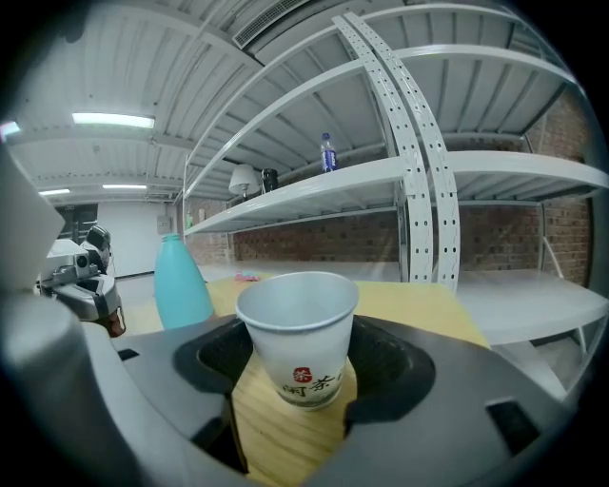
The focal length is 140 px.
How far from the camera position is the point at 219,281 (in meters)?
0.42

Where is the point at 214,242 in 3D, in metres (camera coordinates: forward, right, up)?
(2.256, -1.492, 0.032)

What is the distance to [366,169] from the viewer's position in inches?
12.05

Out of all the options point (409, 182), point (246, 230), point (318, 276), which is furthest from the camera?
point (246, 230)

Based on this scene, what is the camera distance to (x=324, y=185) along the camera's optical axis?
37.6 cm

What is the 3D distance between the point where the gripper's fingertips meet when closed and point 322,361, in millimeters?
48

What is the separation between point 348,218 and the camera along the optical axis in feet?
3.23

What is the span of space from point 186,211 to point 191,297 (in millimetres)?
1734

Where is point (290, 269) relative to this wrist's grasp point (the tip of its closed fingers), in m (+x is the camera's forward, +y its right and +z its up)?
(0.842, -0.064, -0.120)

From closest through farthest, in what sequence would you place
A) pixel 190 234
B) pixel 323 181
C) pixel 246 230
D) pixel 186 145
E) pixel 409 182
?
1. pixel 409 182
2. pixel 323 181
3. pixel 190 234
4. pixel 246 230
5. pixel 186 145

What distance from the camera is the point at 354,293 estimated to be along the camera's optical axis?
2.97 inches

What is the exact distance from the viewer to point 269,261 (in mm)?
1472

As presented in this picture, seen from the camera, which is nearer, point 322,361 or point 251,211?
point 322,361

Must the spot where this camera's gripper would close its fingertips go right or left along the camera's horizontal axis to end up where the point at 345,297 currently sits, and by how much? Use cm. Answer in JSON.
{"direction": "right", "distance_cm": 3.5}

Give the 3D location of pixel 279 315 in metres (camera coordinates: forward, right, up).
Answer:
(0.099, -0.016, -0.052)

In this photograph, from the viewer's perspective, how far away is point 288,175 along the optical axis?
119.2cm

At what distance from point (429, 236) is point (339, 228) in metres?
0.79

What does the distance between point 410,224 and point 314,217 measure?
0.83 meters

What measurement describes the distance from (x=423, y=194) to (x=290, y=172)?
1106mm

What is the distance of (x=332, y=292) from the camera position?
9.5cm

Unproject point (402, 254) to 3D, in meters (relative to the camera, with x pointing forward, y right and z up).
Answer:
(0.697, 0.555, -0.058)

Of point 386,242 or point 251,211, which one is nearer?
point 251,211

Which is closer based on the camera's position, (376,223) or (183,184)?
(376,223)

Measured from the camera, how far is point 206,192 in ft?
4.36

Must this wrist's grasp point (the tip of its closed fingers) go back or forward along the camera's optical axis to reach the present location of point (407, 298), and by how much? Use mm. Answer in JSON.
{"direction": "forward", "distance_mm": 113}

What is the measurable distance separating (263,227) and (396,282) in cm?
141.5

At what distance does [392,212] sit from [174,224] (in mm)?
6312
